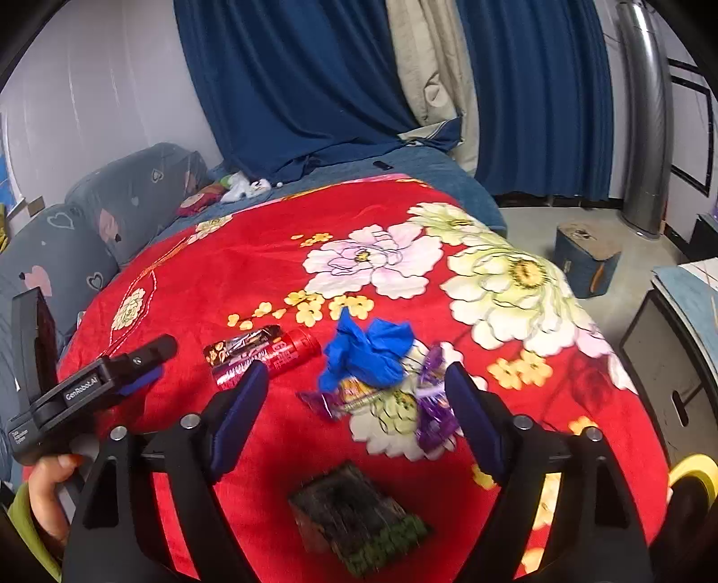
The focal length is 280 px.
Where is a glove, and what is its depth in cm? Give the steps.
Position in the image: (368, 354)
Endpoints: (325, 348), (402, 366)
Size in the image = √((402 - 325)² + (366 - 348)²) = 79 px
Actual size ≈ 5.2 cm
Depth = focal length · actual size / size in the image = 280 · 5.2 / 79 = 18.4 cm
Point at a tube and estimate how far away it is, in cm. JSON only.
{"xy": [292, 350], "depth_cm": 22.1}
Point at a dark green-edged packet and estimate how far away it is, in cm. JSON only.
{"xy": [359, 520], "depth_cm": 11.1}
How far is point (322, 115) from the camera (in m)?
1.289
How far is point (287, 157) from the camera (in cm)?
127.7
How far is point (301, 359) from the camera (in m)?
0.226
